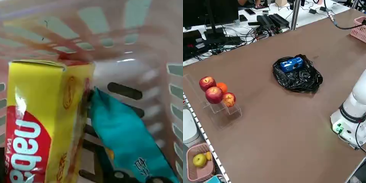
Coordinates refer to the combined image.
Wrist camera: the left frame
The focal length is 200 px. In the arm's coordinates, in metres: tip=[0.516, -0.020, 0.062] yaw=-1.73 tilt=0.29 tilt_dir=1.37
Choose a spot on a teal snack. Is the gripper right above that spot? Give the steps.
Teal snack: at (123, 133)
Where the gripper would land: (52, 151)
Gap right in the picture ≈ 0.054 m
Gap up in the picture ≈ 0.016 m
Picture right, in the arm's axes = (cos(yaw), sin(yaw)) = (cos(-1.73), sin(-1.73)) = (-0.159, -0.987)
Picture up, in the arm's axes = (-sin(yaw), cos(yaw)) = (0.987, -0.159)
Move = gap right * picture right + gap up * picture up = 0.054 * (-0.159, -0.987) + 0.016 * (0.987, -0.159) = (0.007, -0.056) m
Target = tip + move = (0.516, -0.020) + (0.007, -0.056) = (0.523, -0.076) m
Distance to move = sqrt(0.007^2 + (-0.056)^2) = 0.056 m
Lined up (within 0.02 m)? 0.056 >= 0.02, so no
